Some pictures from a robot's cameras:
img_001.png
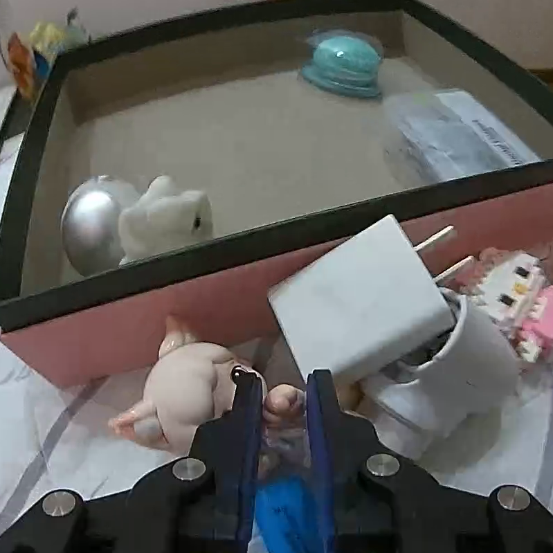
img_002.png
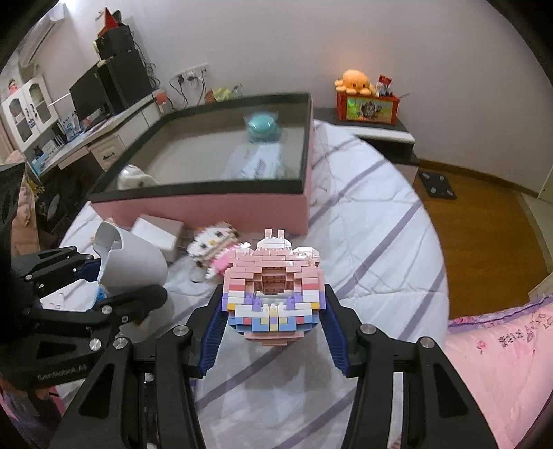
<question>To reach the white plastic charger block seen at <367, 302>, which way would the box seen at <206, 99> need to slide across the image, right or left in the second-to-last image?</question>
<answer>right</answer>
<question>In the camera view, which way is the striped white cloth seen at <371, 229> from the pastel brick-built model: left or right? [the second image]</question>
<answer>right</answer>
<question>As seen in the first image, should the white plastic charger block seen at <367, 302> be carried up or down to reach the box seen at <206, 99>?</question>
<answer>up</answer>
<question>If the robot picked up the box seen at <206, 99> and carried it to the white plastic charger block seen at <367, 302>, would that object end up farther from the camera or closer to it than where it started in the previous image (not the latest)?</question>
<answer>closer</answer>
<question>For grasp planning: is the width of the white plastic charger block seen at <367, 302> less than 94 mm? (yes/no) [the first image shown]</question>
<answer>Yes</answer>
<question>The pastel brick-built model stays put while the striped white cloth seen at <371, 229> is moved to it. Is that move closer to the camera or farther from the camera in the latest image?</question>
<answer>closer</answer>
